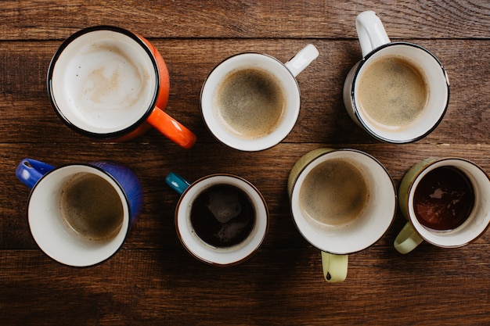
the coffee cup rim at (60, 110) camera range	19.5 inches
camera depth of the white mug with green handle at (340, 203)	21.3 inches
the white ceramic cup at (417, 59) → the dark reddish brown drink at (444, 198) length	4.7 inches
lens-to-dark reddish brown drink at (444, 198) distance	21.0 inches
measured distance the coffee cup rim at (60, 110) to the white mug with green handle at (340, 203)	9.6 inches
